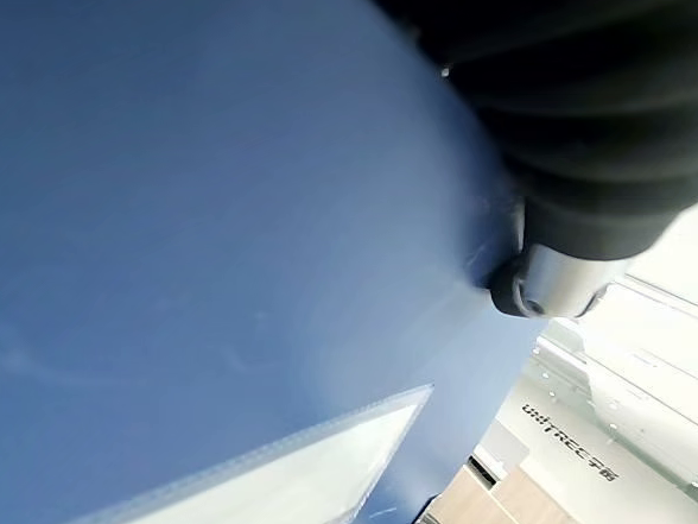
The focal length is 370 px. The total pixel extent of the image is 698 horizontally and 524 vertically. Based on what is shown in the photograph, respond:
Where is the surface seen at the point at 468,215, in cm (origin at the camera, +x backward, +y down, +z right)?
(-8.0, -1.0, 2.6)

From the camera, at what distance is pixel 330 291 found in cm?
7.2

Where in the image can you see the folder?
(157, 204)

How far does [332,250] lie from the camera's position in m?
0.067

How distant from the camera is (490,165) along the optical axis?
74 millimetres

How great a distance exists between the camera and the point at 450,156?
2.73 inches

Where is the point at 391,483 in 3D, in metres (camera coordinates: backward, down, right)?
(-0.140, 0.085, 0.016)

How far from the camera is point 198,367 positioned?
64 millimetres

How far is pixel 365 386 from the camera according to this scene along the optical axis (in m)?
0.092

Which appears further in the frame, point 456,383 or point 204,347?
point 456,383

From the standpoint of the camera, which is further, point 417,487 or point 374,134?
point 417,487

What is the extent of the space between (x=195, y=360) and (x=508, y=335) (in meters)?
0.102

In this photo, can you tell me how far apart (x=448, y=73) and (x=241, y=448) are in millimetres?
82

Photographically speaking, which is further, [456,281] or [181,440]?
[456,281]

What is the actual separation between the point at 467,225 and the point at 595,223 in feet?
0.079

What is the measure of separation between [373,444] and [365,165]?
8.4cm

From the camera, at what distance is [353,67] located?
5.5 cm

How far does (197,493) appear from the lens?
7.8 cm
